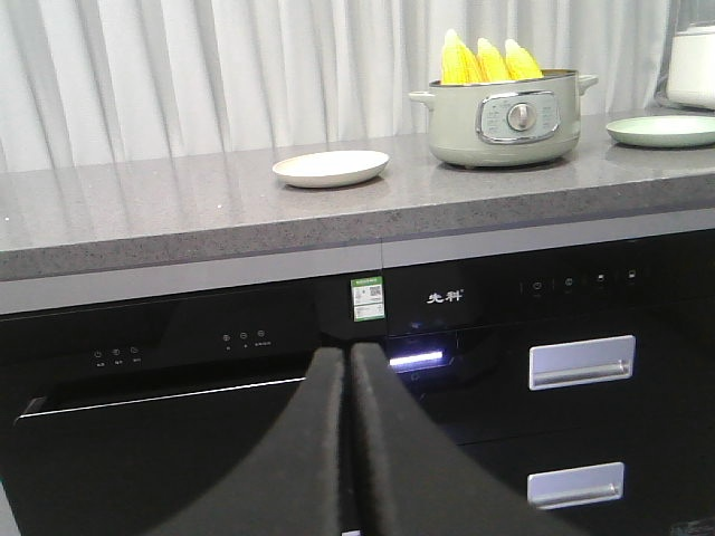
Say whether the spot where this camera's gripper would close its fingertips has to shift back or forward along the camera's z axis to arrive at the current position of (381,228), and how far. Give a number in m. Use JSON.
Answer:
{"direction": "forward", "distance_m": 0.620}

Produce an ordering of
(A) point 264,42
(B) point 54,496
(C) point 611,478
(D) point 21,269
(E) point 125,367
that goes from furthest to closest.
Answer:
(A) point 264,42, (C) point 611,478, (B) point 54,496, (E) point 125,367, (D) point 21,269

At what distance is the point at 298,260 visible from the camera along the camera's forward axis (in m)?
0.755

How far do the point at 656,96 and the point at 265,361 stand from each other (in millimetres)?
1143

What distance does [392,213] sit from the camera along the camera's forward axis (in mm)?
734

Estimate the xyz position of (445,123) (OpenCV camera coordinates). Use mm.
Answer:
(160, -196, 881)

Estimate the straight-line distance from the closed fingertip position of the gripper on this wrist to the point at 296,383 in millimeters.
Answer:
690

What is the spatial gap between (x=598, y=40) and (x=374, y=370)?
56.44 inches

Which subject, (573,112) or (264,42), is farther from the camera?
(264,42)

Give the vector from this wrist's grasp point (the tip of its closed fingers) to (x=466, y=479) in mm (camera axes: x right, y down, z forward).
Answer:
(15, -1, -50)

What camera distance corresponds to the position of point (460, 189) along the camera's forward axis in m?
0.791

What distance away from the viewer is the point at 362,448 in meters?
0.096

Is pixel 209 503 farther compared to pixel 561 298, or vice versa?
pixel 561 298

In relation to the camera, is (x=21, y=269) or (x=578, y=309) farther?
(x=578, y=309)

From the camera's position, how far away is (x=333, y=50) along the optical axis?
127.1cm

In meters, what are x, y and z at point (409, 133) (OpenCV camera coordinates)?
(0.157, -0.274, 1.339)

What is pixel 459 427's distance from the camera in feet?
2.859

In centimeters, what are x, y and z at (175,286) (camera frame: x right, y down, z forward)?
(-22.6, 5.3, 75.0)

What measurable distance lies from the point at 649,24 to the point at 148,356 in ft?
4.274

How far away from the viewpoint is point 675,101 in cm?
128.5

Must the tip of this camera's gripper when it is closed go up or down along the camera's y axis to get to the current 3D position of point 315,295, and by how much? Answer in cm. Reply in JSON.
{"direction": "down", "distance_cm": 3.8}

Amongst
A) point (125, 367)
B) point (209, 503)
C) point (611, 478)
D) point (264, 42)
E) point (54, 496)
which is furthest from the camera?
point (264, 42)

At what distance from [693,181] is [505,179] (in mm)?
241

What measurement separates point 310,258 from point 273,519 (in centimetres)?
69.6

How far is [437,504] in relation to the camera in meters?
0.065

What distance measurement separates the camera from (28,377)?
2.535 ft

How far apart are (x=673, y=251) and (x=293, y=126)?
831 mm
